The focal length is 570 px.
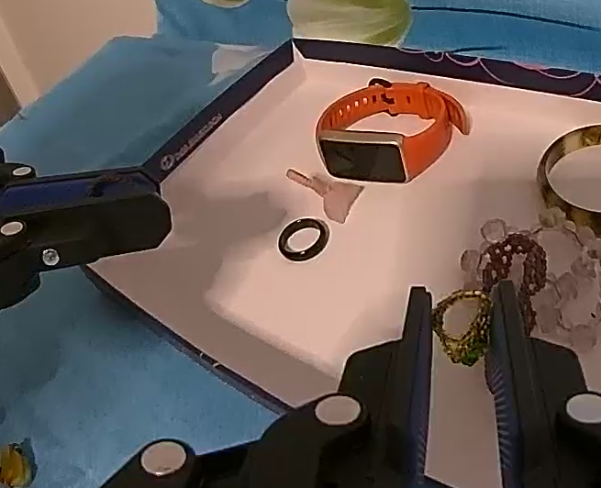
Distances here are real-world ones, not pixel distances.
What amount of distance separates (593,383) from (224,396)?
133mm

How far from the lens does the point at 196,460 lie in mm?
80

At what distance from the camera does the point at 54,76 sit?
1080 mm

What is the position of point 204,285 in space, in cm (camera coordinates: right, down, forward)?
(-4.4, 1.9, 25.4)

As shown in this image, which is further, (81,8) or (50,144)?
(81,8)

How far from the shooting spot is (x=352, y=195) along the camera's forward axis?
0.840 ft

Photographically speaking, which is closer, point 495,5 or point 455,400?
point 455,400

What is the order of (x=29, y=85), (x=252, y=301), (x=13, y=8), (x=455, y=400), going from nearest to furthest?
(x=455, y=400), (x=252, y=301), (x=13, y=8), (x=29, y=85)

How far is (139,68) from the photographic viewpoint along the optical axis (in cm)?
45.1

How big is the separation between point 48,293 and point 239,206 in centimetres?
12.3

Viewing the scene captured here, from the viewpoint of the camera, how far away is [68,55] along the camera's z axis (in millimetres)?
934

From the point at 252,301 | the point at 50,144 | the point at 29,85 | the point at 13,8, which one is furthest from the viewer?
the point at 29,85

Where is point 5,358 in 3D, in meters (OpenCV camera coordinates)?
(-0.162, 0.064, 0.270)

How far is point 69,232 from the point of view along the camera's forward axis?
154mm

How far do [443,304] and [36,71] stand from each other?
1280mm

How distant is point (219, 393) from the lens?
214 millimetres

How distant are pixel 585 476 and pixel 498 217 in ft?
0.54

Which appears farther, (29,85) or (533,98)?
(29,85)

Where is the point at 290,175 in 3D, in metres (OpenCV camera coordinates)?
(-0.005, -0.034, 0.283)

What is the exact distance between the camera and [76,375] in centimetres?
24.6

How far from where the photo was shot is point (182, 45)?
45.7 centimetres

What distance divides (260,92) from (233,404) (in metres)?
0.19
